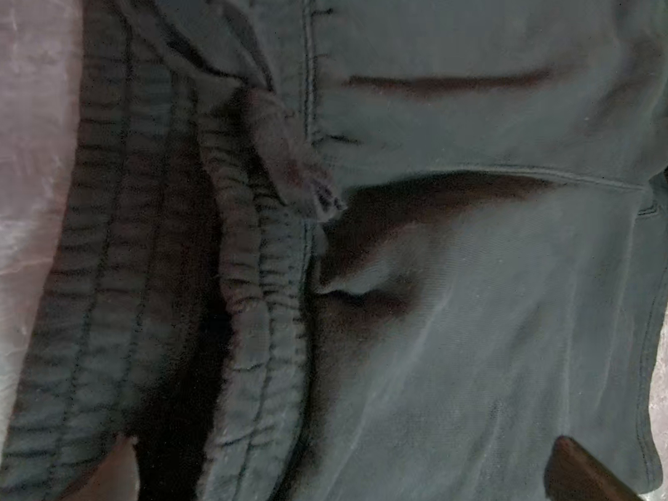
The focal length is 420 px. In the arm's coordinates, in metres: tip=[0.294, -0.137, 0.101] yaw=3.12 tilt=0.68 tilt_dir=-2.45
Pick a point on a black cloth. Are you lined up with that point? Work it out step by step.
Black cloth: at (410, 55)
Where the gripper would land if lowered straight down: (266, 394)
Gap right in the picture ≈ 0.068 m
Gap up in the picture ≈ 0.113 m
Picture right, in the arm's axes = (cos(yaw), sin(yaw)) = (cos(3.12), sin(3.12)) = (-1.000, 0.022)
Picture up, in the arm's axes = (-sin(yaw), cos(yaw)) = (-0.022, -1.000)
Move = gap right × picture right + gap up × picture up = 0.068 × (-1.000, 0.022) + 0.113 × (-0.022, -1.000) = (-0.070, -0.112) m
New position = tip + move = (0.294, -0.137) + (-0.070, -0.112) = (0.224, -0.249) m
Distance to move = √((-0.070)² + (-0.112)²) = 0.132 m
Lined up (within 0.02 m)? 0.132 ≥ 0.02, so no
